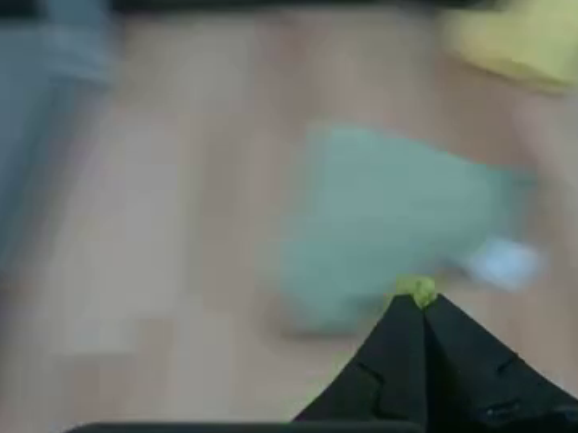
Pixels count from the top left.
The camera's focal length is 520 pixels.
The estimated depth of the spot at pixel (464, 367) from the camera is 70 mm.
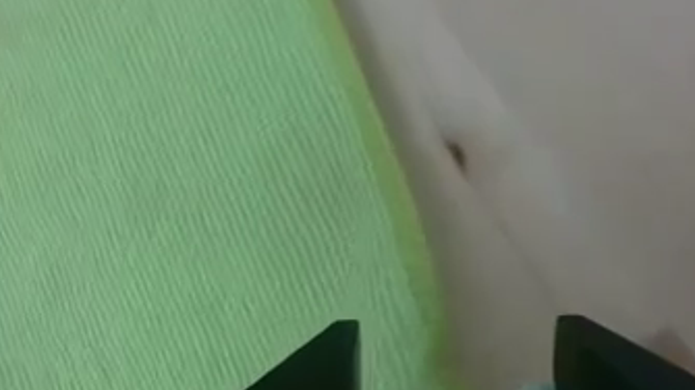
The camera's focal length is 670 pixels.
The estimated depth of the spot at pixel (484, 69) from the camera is 130 mm.
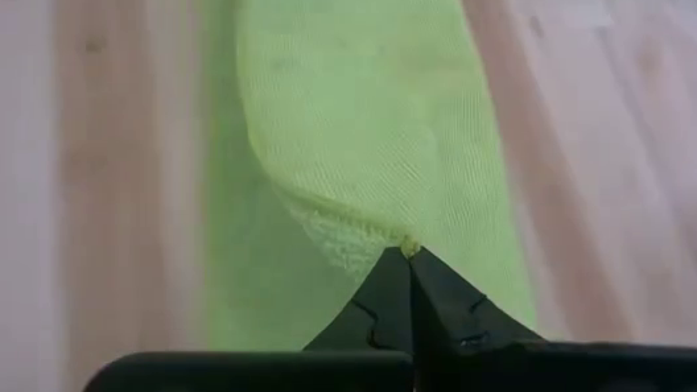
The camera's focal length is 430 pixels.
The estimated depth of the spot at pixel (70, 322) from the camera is 164 mm.
